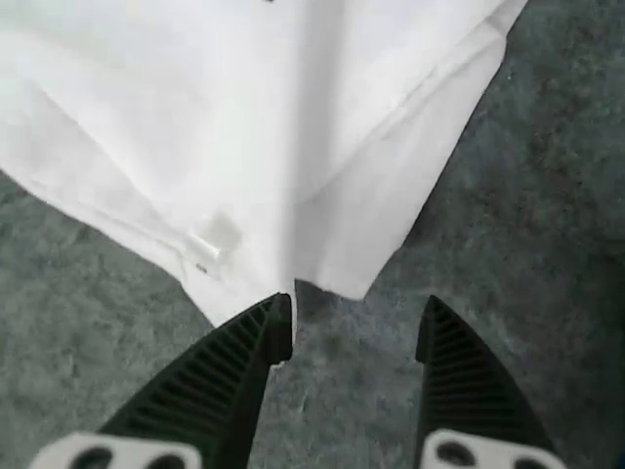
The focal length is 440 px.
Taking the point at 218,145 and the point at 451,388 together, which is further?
the point at 218,145

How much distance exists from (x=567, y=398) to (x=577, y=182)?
0.09 meters

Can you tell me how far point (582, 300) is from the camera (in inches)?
7.17

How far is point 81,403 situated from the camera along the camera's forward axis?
181 mm

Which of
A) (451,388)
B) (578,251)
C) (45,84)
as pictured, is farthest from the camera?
(578,251)

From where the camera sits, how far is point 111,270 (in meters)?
0.17

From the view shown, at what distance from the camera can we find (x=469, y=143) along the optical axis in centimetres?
16.6

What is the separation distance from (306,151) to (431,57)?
56mm

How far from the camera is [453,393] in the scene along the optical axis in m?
0.09

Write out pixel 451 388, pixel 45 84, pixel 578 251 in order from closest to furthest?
pixel 451 388 < pixel 45 84 < pixel 578 251

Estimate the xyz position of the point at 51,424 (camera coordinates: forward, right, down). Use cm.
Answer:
(18.2, -11.2, 7.9)

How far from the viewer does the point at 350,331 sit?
0.593ft

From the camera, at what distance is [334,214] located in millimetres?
169

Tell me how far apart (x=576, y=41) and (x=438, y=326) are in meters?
0.12

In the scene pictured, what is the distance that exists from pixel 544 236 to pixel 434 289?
4.8 cm

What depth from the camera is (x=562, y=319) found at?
0.603 feet

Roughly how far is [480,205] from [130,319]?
0.14 m

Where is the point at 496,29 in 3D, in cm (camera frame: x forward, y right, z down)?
(15.7, 6.2, -7.3)

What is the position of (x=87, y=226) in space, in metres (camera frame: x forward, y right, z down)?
(0.165, -0.088, -0.003)

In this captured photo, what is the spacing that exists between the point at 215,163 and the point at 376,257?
0.07 meters

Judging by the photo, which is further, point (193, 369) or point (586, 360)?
point (586, 360)

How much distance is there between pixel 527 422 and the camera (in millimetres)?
81

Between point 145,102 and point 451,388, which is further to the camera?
point 145,102
